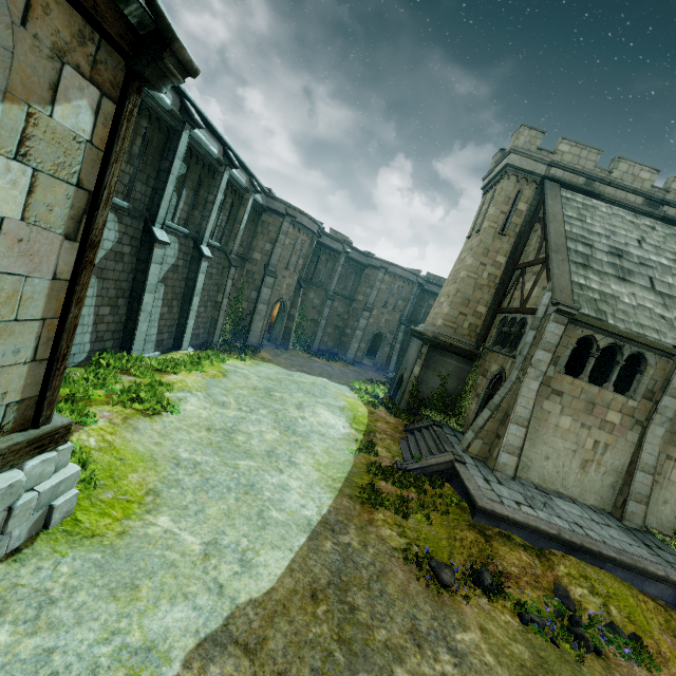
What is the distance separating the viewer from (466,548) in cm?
912

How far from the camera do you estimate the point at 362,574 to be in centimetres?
735

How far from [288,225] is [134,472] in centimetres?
1957

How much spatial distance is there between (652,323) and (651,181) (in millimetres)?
9368

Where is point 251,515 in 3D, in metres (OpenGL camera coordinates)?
(-1.95, -4.04, -7.67)

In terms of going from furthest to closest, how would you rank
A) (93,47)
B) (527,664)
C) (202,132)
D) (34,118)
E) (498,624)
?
1. (202,132)
2. (498,624)
3. (527,664)
4. (93,47)
5. (34,118)

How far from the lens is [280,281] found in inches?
992

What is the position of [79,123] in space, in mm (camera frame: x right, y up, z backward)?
(-3128, 2603, -4094)

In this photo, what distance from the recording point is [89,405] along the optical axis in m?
8.99

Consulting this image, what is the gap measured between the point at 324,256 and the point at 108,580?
1071 inches

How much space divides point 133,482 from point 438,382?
15101mm

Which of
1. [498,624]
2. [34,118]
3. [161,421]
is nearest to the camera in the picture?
[34,118]

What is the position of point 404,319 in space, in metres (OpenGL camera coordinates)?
(6.71, 1.88, -34.38)

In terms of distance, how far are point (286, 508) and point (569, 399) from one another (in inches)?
451

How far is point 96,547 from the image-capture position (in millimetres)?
5645

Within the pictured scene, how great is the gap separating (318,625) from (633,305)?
1569cm

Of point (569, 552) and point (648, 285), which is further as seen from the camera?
point (648, 285)

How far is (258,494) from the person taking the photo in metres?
8.46

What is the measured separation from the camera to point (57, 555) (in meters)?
5.29

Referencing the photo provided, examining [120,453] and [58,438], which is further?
[120,453]

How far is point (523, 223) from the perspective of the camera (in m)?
18.2

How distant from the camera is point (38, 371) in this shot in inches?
189

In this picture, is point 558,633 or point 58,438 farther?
point 558,633
